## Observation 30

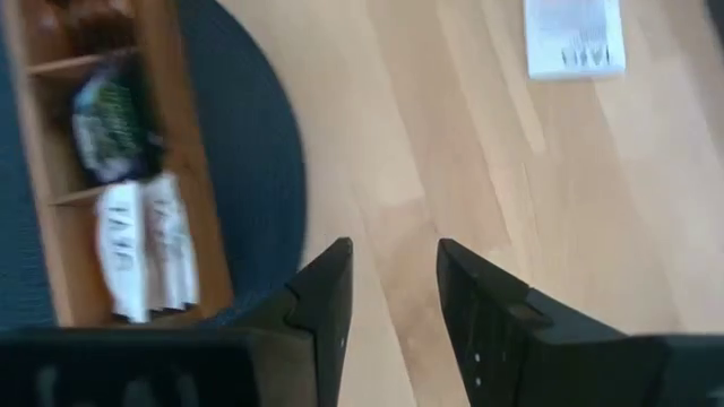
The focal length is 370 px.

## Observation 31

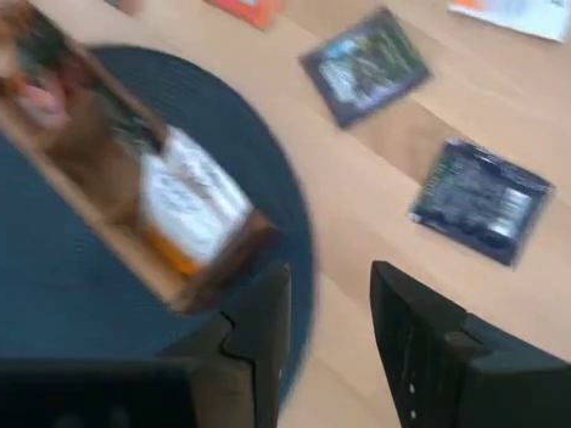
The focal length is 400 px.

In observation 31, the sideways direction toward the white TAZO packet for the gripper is left.
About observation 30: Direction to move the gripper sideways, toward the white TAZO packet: left.
